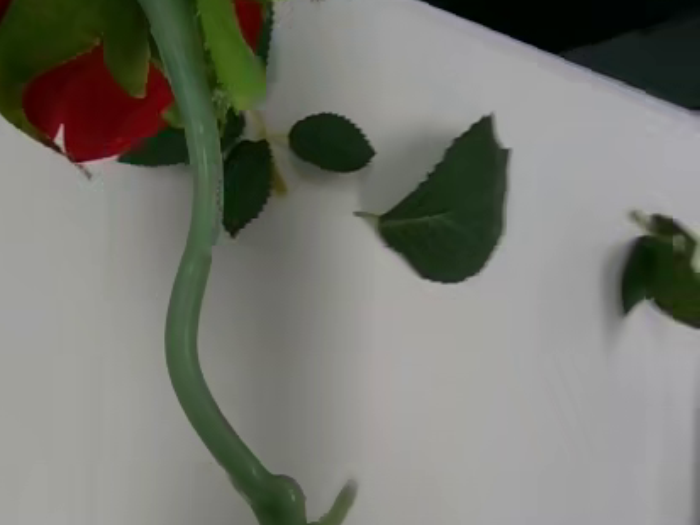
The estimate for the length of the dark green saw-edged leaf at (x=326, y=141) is 40 millimetres.
